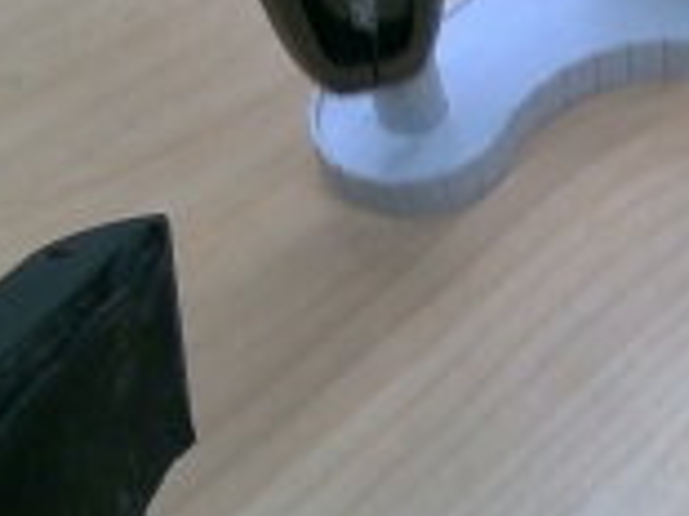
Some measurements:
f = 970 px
camera to the spot at 664,349 distance pls
Report lengths in mm. No need to be exact.
Answer:
227
camera to the spot at 117,326 distance pls
Report lengths in mm. No need to be exact.
Answer:
85
camera to the spot at 224,144 distance pls
Report lengths in mm. No need to be exact.
Answer:
297
camera to the spot at 517,393 distance pls
Report lengths in mm. No need to be exact.
Answer:
230
camera to the spot at 348,15 distance pls
Report lengths in mm. No need to be exact.
Answer:
211
camera to the spot at 100,117 distance pls
Report lengths in mm. No need to be exact.
Answer:
315
Can you measure the spot at 100,117 to the spot at 340,304, in mm? No need to be exact.
Answer:
110
